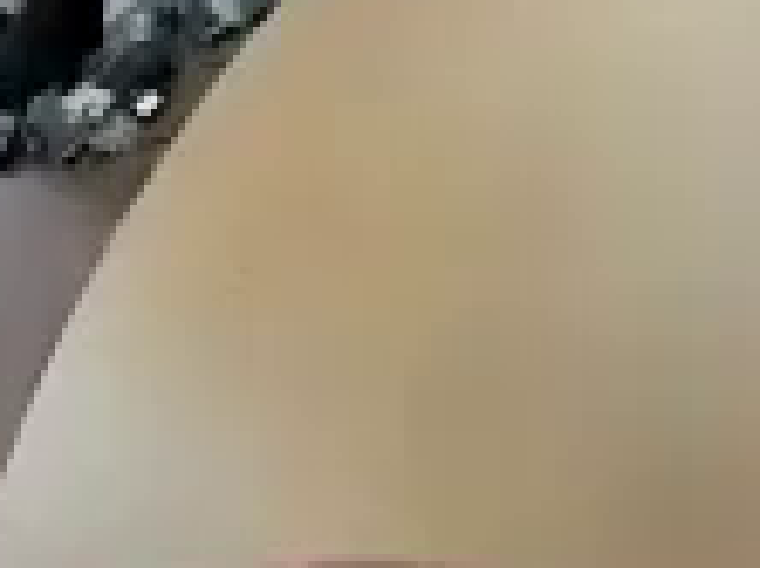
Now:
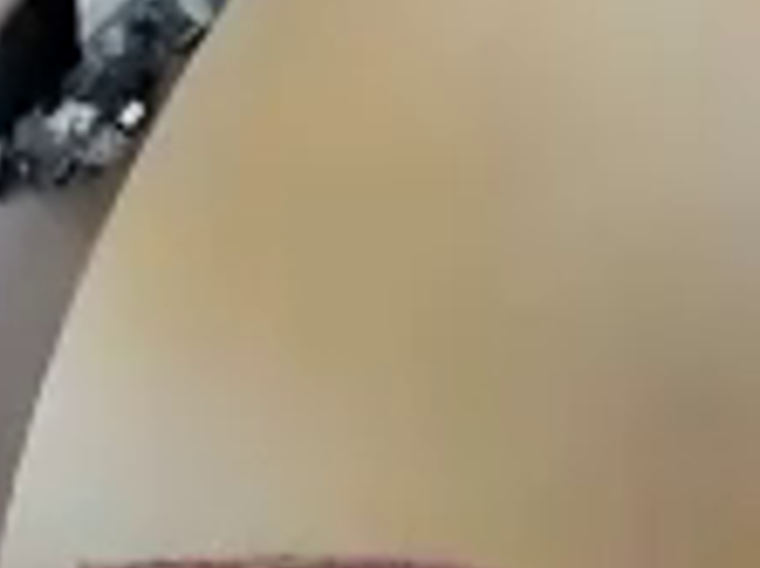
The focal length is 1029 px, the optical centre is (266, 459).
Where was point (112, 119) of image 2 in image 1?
[127, 107]
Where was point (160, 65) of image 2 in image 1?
[183, 57]
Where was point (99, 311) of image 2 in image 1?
[106, 316]
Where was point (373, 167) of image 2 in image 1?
[402, 214]
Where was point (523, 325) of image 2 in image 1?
[543, 400]
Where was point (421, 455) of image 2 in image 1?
[426, 518]
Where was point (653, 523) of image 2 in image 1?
out of view
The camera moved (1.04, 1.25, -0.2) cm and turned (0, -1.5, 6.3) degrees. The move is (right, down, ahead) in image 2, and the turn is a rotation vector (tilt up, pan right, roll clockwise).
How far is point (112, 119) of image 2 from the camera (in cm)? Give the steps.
In image 1: (127, 107)
Lens distortion: too large to triangulate
Depth ~ 279.8 cm
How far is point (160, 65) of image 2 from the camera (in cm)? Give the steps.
In image 1: (183, 57)
Lens distortion: too large to triangulate
Depth ~ 275.6 cm
